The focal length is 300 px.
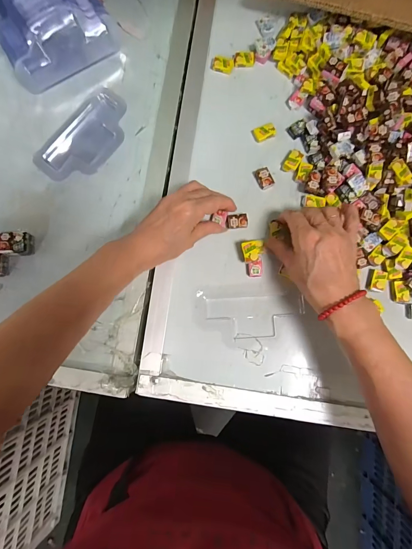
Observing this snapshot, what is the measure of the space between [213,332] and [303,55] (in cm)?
39.0

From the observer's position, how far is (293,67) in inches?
15.49

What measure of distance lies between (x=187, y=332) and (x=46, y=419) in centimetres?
71.7

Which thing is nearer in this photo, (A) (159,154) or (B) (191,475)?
(B) (191,475)

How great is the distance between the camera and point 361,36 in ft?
1.244

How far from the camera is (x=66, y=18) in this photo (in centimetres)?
35.5

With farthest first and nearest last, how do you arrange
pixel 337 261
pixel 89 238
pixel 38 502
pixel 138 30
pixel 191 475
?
pixel 38 502 > pixel 138 30 > pixel 89 238 > pixel 191 475 > pixel 337 261

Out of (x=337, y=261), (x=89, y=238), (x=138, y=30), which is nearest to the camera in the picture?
(x=337, y=261)

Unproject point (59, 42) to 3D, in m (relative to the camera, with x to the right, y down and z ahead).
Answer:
(-0.185, -0.292, 0.370)

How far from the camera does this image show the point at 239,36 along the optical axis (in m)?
0.418

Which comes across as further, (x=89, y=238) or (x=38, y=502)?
(x=38, y=502)

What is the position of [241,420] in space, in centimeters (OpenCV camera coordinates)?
(6.1, 25.1, 51.1)

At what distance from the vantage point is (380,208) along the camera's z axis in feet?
1.176

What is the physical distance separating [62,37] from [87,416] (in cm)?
83.2

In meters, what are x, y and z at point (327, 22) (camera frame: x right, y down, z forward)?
(0.168, -0.348, 0.405)

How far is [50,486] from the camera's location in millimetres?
908

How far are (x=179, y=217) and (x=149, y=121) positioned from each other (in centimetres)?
18.7

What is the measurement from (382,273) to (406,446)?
189 mm

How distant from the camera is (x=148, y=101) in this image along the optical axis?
1.334ft

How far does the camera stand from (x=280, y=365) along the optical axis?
1.172 feet

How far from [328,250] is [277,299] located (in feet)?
0.307

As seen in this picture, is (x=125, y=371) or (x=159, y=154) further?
(x=159, y=154)

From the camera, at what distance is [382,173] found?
360mm
